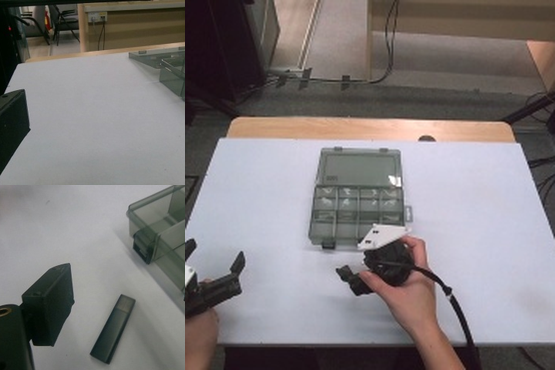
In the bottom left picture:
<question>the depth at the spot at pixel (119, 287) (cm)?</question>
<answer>17.2 cm.</answer>
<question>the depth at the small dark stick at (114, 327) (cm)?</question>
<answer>14.5 cm.</answer>
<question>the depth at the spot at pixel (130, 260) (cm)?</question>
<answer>18.6 cm.</answer>
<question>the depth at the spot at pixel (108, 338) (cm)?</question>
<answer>14.2 cm.</answer>
